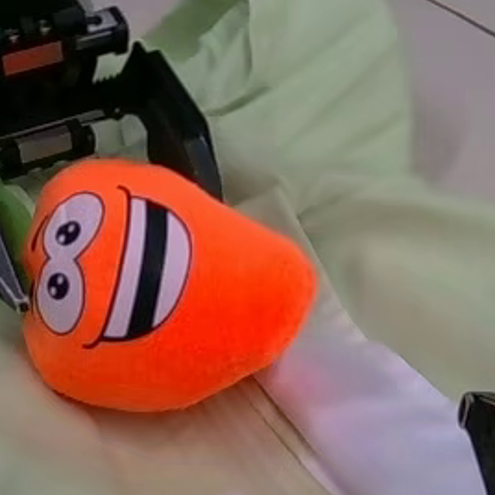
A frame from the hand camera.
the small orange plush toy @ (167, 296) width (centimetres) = 7.5
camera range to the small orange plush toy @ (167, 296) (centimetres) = 17.2
